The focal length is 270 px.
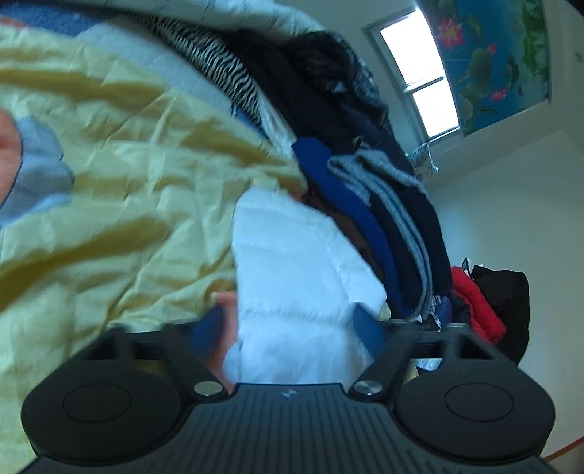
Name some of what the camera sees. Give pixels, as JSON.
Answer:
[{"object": "jacket", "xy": [292, 263]}]

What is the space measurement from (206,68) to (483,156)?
8.748 ft

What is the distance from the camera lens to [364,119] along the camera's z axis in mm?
431

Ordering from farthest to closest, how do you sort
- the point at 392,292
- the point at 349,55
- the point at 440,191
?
the point at 440,191
the point at 349,55
the point at 392,292

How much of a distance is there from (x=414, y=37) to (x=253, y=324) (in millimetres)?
1897

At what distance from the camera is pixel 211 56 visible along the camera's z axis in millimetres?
275

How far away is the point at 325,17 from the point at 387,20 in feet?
1.240

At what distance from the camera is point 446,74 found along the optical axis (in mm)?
1365

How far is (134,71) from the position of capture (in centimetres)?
13.6

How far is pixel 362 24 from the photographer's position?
1.155 meters

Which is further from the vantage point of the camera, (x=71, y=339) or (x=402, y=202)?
(x=402, y=202)

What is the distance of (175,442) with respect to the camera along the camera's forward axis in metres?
0.040

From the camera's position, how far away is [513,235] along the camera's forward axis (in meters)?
1.704

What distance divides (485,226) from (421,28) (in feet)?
5.520

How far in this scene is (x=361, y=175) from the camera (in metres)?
0.340

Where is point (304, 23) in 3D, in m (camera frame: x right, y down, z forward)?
(0.034, -0.412, 0.387)

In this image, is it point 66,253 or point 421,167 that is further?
point 421,167

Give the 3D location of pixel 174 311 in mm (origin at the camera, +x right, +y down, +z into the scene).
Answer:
(-50, 31, 112)
